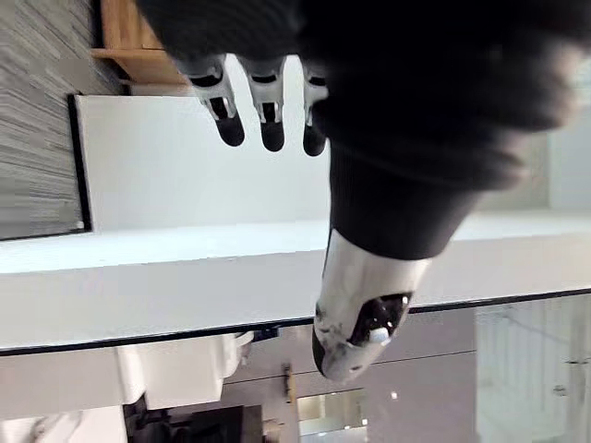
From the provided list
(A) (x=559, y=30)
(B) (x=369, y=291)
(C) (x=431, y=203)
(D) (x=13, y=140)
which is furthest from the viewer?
(D) (x=13, y=140)

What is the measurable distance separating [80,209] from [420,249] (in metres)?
1.550

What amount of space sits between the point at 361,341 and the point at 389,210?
0.334ft

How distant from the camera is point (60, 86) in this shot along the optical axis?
44.43 inches

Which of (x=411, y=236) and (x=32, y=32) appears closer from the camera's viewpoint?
(x=411, y=236)

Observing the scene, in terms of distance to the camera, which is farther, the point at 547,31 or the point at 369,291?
the point at 369,291

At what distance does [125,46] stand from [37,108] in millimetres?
689

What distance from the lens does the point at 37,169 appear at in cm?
101.1

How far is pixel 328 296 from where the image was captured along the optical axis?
15.0 cm

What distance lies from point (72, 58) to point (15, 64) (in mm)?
351

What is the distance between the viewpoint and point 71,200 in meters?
1.189

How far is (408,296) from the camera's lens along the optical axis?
14.3 cm

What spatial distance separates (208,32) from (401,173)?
6.7 cm

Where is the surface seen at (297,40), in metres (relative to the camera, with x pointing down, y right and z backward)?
(-0.042, -0.001, -0.062)

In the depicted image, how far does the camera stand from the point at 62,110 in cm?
113.6

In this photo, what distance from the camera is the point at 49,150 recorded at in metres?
1.065

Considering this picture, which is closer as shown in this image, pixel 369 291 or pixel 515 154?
pixel 515 154

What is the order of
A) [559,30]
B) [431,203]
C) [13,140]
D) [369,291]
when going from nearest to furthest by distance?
[559,30] < [431,203] < [369,291] < [13,140]

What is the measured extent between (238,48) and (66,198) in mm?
1439

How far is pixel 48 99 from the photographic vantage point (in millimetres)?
1066

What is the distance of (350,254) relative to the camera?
0.104m

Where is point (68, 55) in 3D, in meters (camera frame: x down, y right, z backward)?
(-0.738, -0.998, -1.179)

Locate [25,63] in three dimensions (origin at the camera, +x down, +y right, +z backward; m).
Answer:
(-0.580, -0.971, -0.955)
